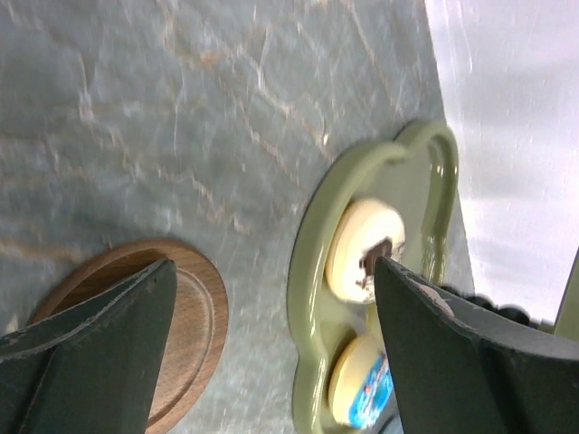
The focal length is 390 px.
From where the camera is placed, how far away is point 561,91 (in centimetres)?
33.1

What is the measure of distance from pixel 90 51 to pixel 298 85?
0.107 meters

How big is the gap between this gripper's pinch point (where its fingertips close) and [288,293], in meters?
0.085

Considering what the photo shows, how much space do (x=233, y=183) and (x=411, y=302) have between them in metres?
0.099

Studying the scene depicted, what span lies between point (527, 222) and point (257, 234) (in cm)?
44.8

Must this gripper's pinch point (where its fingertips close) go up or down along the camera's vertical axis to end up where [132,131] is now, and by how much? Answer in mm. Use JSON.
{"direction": "up", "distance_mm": 49}

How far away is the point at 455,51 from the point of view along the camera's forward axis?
1.091 ft

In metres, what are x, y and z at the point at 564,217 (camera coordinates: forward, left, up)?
(0.469, -0.324, -0.001)

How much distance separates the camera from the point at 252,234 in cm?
19.7

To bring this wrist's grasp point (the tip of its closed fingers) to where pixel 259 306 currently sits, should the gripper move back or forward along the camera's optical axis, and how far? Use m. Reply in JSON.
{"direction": "forward", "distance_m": 0.064}

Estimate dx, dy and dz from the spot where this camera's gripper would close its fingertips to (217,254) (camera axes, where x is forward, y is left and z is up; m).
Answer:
(0.031, 0.027, 0.002)

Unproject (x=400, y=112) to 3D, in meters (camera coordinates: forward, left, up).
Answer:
(0.300, -0.084, 0.079)

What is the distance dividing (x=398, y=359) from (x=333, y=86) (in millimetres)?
157

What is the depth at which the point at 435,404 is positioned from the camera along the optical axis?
0.304 feet

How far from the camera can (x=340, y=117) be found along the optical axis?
0.774 feet

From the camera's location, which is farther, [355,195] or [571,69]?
[571,69]

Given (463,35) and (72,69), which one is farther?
(463,35)

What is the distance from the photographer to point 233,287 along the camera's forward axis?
194 mm

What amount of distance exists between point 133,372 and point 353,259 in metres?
0.148

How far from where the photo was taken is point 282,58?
18.6 centimetres

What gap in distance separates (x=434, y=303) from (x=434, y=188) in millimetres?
303

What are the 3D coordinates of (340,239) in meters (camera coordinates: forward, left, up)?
(0.231, -0.030, -0.013)

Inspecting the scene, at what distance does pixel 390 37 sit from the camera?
0.862 feet

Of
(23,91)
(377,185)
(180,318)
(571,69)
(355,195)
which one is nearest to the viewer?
(23,91)

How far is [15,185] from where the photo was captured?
11.0 cm

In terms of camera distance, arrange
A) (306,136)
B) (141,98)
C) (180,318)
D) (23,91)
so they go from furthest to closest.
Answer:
(306,136) → (180,318) → (141,98) → (23,91)
